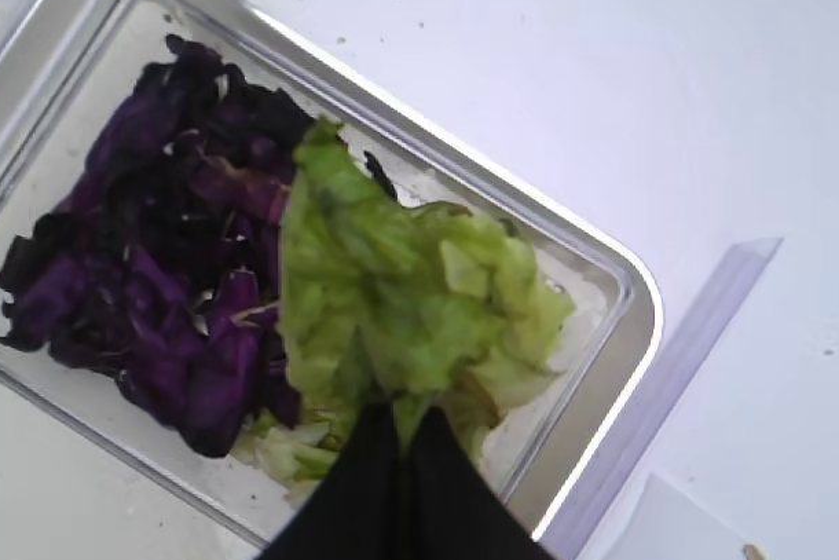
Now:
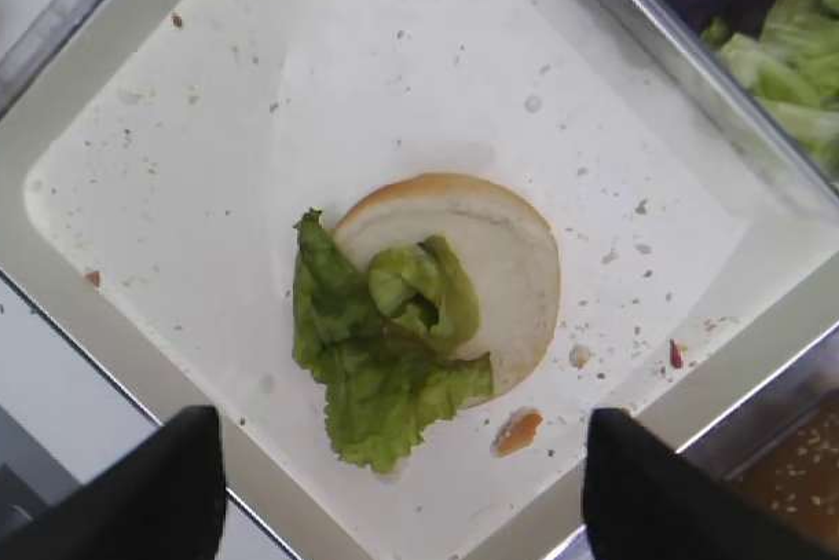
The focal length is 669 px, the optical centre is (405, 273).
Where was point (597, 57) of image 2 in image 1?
[176, 456]
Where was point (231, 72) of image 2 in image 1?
out of view
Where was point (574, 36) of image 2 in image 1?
[149, 443]
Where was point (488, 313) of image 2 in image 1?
out of view
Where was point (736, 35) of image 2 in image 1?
[272, 427]
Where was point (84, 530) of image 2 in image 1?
on the gripper
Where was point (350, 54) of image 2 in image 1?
out of view
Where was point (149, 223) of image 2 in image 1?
out of view
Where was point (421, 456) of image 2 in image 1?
out of view
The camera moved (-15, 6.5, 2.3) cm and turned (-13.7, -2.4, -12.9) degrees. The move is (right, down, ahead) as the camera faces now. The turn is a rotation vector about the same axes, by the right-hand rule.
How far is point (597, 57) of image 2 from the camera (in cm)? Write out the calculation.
In image 1: (176, 456)
Lens distortion: small
Corrected for the turn = (176, 456) rotated by (13.7, 2.4, 12.9) degrees = (196, 242)
Disparity in x = 196 − 597 = -401 px
Pixels from centre = 196 − 405 = -209 px
Depth = (focal length × move right − pixels from centre × move ahead) / disparity = (669 × (-15) − (-209) × 2.3) / (-401) = (-10035 − (-480.7)) / (-401) = -9554.3 / (-401) = 23.8 cm
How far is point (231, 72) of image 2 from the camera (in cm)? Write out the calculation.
In image 1: out of view, so can't triangulate
Depth by eye ≈ 25.0 cm
